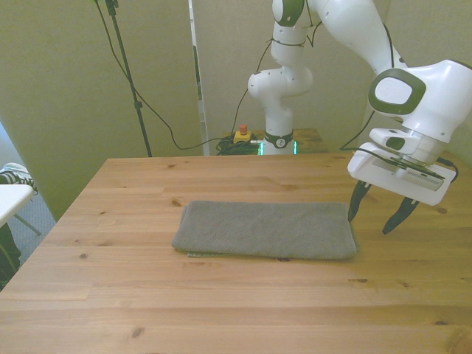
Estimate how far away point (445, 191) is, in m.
0.580
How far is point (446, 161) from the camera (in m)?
0.573
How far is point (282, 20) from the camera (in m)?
0.784
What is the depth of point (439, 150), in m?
0.531
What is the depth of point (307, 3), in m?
0.738
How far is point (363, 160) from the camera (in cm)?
56.6
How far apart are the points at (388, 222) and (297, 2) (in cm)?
57.8
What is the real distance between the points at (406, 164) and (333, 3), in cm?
38.9
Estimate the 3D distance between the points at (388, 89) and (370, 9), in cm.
20.4
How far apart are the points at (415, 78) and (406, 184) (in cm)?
20.2
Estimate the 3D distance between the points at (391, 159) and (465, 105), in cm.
14.3
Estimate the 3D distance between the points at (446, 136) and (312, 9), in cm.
45.6
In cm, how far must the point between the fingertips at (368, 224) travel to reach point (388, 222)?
4.5
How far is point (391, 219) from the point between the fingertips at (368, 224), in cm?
4.9
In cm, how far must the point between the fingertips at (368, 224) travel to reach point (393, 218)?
5.2
